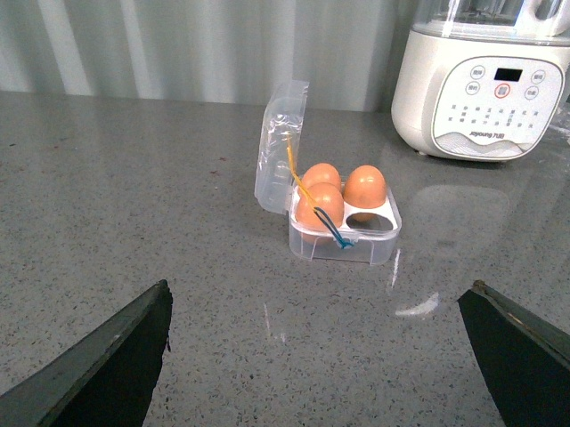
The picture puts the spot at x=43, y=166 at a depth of 46.3 centimeters.
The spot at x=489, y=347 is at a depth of 8.9 centimeters.
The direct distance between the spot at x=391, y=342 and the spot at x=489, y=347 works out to 17.2 centimeters.
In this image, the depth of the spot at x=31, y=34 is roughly 70.2 centimeters.
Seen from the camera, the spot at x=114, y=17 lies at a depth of 67.8 centimeters.
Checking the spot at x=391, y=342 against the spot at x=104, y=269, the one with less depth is the spot at x=391, y=342.
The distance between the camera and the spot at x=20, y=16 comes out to 68.6 centimeters.
